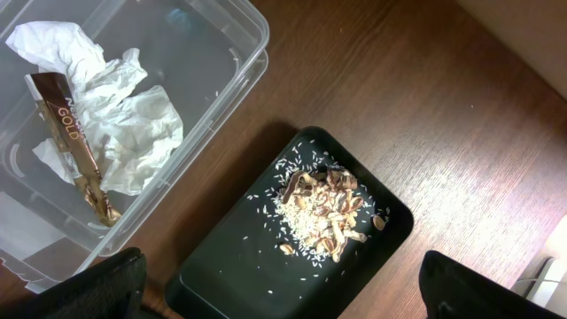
Need the vertical delta between the gripper's pointing axis and the shallow black tray near (236, 267) in end-effector coordinates.
A: down 209 millimetres
B: up 209 millimetres
A
Relative to the gripper, is the tan-gold wrapper near (48, 84) on the left?
A: Yes
B: No
A
how far is the tan-gold wrapper near (48, 84) in front of gripper along the direction its pointing
A: 564 millimetres
B: 207 millimetres
C: 931 millimetres
D: 342 millimetres
B
My fingers vs the shallow black tray near (236, 267): how far apart, left to right?
A: right 58 millimetres
B: left 58 millimetres
B
